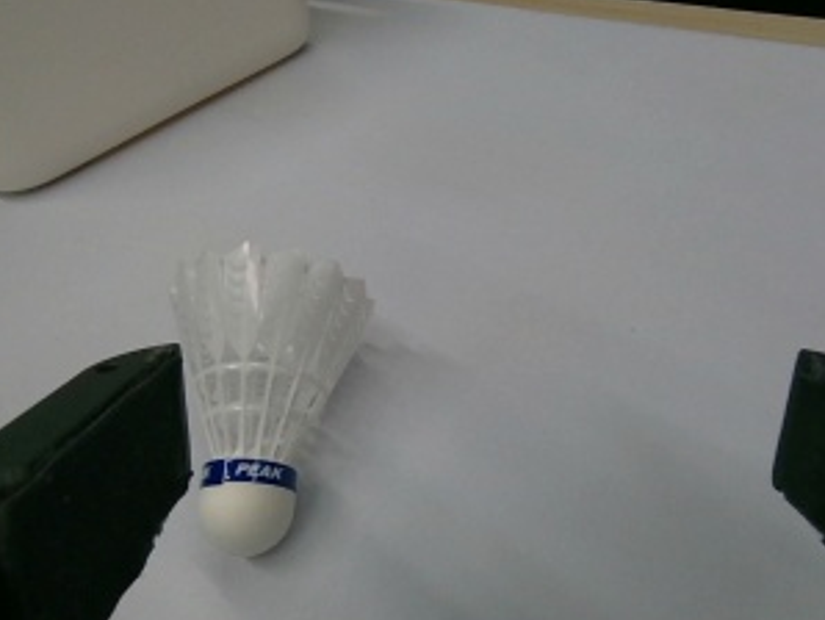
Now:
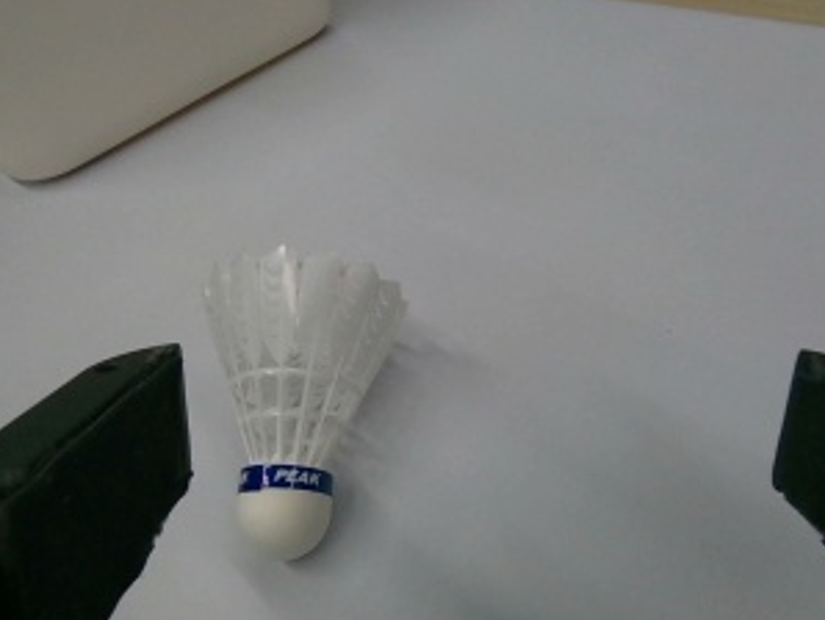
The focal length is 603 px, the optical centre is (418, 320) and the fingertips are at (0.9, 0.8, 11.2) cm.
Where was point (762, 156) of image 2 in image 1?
[738, 167]
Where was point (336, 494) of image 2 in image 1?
[299, 489]
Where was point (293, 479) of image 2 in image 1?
[255, 473]
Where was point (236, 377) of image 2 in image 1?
[200, 373]
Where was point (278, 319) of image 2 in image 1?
[241, 315]
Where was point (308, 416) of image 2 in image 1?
[272, 411]
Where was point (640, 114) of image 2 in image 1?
[617, 127]
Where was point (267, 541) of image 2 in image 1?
[227, 536]
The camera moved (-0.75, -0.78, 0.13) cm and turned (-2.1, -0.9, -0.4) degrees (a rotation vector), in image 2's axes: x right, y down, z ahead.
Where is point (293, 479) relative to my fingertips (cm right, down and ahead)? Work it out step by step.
In image 1: (255, 473)
Lens distortion: small
Without the rotation = (255, 473) rotated by (2.1, 0.9, 0.4) degrees = (265, 448)
Disparity in y = 448 - 479 = -31 px
Pixels from centre = 448 - 320 = 128 px
Depth = (focal length * move down - pixels from centre * move ahead) / disparity = (603 * (-0.78) - 128 * 0.13) / (-31) = (-470.34 - 16.64) / (-31) = -486.98 / (-31) = 15.7 cm
Right of the camera = (x - centre x) * depth / focal length = (293 - 418) * 15.7 / 603 = -3.3 cm
Down from the camera = (y - centre y) * depth / focal length = (479 - 320) * 15.7 / 603 = 4.1 cm
Offset = (right, down, depth) - fingertips = (-3.3, 4.1, 15.7) - (0.9, 0.8, 11.2) = (-4.2, 3.3, 4.5) cm
Is that point where the fingertips would close? no
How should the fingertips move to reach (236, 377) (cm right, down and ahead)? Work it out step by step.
In image 1: (200, 373)
Lens distortion: small
Without the rotation = (200, 373) rotated by (2.1, 0.9, 0.4) degrees = (211, 349)
Disparity in y = 349 - 377 = -28 px
Pixels from centre = 349 - 320 = 29 px
Depth = (focal length * move down - pixels from centre * move ahead) / disparity = (603 * (-0.78) - 29 * 0.13) / (-28) = (-470.34 - 3.77) / (-28) = -474.11 / (-28) = 16.9 cm
Right of the camera = (x - centre x) * depth / focal length = (236 - 418) * 16.9 / 603 = -5.1 cm
Down from the camera = (y - centre y) * depth / focal length = (377 - 320) * 16.9 / 603 = 1.6 cm
Offset = (right, down, depth) - fingertips = (-5.1, 1.6, 16.9) - (0.9, 0.8, 11.2) = (-6.0, 0.8, 5.7) cm
Is that point where the fingertips would close? no
